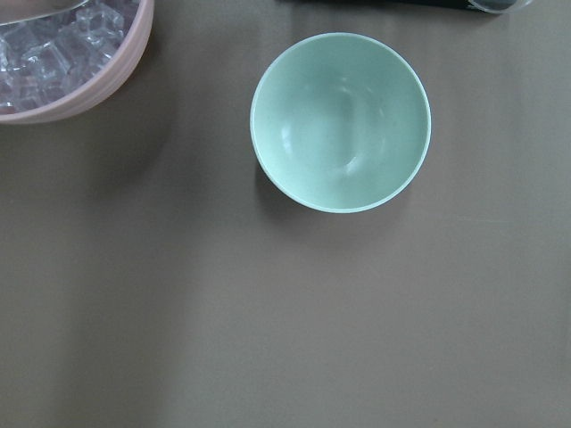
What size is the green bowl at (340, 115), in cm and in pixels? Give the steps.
Real span ~ 13.4 cm
Edge pixels: (251, 122), (430, 122)
Span in the image = 430 - 251 = 179 px
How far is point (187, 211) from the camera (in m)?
0.355
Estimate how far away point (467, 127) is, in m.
0.369
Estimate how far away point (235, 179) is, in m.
0.358
